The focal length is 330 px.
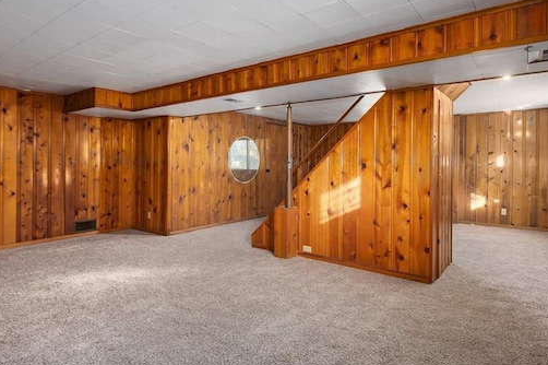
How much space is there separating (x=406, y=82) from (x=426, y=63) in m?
0.67

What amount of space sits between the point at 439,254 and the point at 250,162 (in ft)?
15.5

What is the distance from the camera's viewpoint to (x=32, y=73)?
13.2 ft

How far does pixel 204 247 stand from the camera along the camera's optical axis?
499 cm

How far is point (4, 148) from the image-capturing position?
4849 millimetres

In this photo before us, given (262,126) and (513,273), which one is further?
(262,126)

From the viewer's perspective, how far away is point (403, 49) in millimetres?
2648

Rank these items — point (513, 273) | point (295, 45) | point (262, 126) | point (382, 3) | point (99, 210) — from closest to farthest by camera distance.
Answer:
point (382, 3) → point (295, 45) → point (513, 273) → point (99, 210) → point (262, 126)

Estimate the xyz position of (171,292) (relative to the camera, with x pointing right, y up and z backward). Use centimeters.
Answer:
(-97, -104, -323)

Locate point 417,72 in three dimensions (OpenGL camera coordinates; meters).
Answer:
(1.28, 0.98, -2.91)

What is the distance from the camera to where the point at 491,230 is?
6.21 meters

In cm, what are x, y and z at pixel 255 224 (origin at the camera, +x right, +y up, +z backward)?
(-38, -87, -701)

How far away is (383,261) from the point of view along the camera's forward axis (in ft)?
12.5

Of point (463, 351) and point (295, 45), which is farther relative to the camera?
point (295, 45)

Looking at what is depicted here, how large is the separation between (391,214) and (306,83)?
175cm

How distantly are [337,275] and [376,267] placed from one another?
489 mm

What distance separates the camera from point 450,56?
243 centimetres

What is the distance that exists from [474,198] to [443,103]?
12.4 ft

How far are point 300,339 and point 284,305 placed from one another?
57cm

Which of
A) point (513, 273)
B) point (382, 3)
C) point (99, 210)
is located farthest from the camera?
point (99, 210)

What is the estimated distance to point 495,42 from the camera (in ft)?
7.36

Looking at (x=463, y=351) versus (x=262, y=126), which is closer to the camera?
(x=463, y=351)

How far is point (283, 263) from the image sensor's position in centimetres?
418
